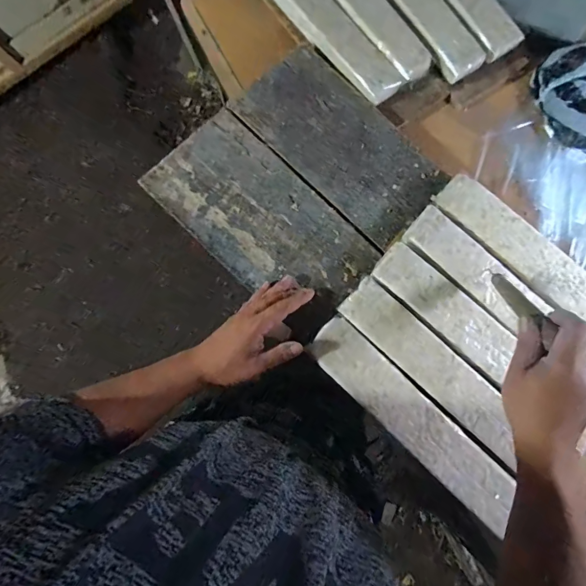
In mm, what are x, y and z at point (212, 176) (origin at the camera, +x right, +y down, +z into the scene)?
(-116, -175, 558)

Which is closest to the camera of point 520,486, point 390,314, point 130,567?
point 130,567

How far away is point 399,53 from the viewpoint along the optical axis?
594 mm

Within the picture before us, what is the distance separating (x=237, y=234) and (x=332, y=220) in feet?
0.461

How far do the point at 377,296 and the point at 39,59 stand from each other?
1831 millimetres

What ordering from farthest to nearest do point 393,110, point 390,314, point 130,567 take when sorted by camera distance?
1. point 393,110
2. point 390,314
3. point 130,567

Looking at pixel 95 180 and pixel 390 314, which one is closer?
pixel 390 314

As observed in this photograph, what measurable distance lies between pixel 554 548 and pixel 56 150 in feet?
6.000

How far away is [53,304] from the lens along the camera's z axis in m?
1.590

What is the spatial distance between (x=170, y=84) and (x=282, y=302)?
1.598m

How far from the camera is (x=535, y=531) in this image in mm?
329

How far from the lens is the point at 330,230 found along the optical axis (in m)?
0.545

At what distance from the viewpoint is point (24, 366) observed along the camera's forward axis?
157.4cm

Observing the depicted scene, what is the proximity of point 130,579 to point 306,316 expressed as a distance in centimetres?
36.4

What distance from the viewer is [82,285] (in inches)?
63.14

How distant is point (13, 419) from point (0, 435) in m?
0.015

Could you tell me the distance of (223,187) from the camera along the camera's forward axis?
55.6 centimetres

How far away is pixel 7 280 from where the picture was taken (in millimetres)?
1535

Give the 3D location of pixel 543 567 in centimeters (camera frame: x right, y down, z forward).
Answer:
(22.0, 23.8, 31.7)

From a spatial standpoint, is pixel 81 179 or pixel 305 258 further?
pixel 81 179

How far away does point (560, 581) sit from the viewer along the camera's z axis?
0.302 m

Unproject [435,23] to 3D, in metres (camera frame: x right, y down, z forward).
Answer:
(0.243, -0.456, 0.583)

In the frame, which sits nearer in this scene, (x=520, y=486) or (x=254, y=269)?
(x=520, y=486)
